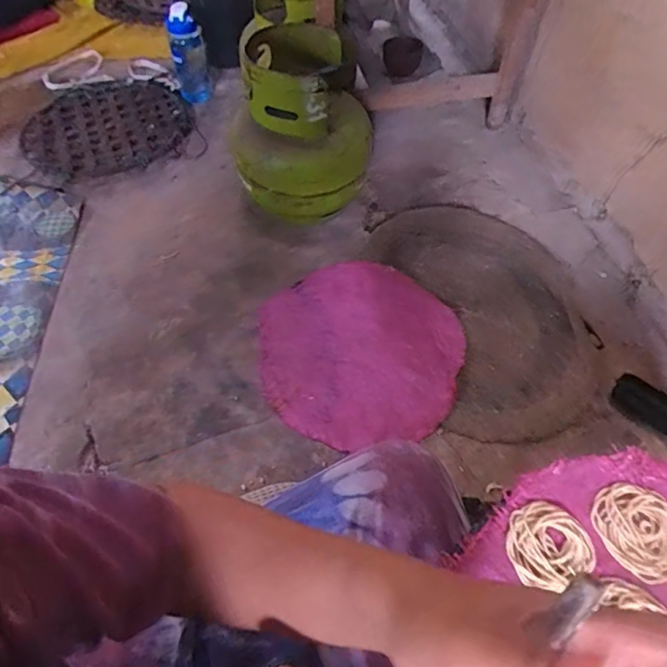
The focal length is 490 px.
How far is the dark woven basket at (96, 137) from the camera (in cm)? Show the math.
Edges: (19, 149), (193, 111)
Actual size ≈ 38.3 cm
Apparent size = √((193 − 19)² + (149 − 111)²) = 178 px
Distance from the camera = focal length × actual size ÷ apparent size = 490 × 38.3 ÷ 178 = 105.4 cm
